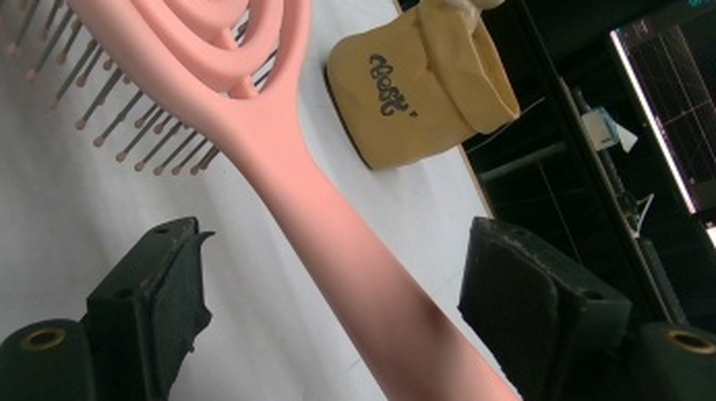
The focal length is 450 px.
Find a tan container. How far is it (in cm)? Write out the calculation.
Location: (419, 79)
Edge pixels: (389, 25), (450, 147)
Apparent size = √((450 - 389)² + (147 - 25)²) = 136 px
Real size ≈ 7.0 cm
Depth = focal length × real size / apparent size = 450 × 7.0 / 136 = 23.2 cm
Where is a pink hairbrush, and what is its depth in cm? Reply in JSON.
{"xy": [195, 63], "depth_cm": 8.1}
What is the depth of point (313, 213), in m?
0.096
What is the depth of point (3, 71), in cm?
11.4
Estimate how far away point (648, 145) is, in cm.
134.5
